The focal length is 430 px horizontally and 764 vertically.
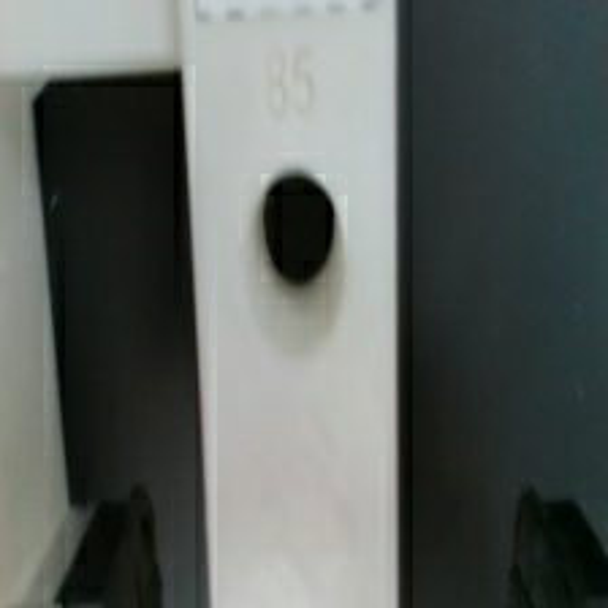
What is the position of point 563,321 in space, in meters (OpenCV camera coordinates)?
(0.061, 0.003, 0.103)

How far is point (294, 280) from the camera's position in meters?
0.100

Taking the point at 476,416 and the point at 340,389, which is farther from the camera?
the point at 476,416

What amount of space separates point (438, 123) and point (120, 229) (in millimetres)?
74

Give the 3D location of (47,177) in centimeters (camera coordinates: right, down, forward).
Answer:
(-6.0, -1.6, 9.8)

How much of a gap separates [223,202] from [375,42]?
0.029 metres

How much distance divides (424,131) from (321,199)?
25 mm

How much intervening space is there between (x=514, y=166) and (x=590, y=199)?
0.019 meters

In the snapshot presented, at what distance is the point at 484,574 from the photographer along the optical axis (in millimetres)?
110

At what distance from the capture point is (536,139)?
0.098m

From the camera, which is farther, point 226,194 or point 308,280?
point 308,280

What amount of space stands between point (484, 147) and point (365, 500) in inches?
2.11

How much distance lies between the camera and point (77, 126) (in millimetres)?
97

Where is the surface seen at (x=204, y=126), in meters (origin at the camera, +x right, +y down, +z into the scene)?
(-0.018, -0.017, 0.073)

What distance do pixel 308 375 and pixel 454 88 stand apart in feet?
0.169

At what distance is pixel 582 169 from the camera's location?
0.098m

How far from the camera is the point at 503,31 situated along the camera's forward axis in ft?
0.311

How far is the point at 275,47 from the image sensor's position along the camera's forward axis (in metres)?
0.071

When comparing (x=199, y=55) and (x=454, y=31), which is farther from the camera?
(x=454, y=31)

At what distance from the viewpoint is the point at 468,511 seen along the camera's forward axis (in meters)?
0.108

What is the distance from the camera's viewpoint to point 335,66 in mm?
71
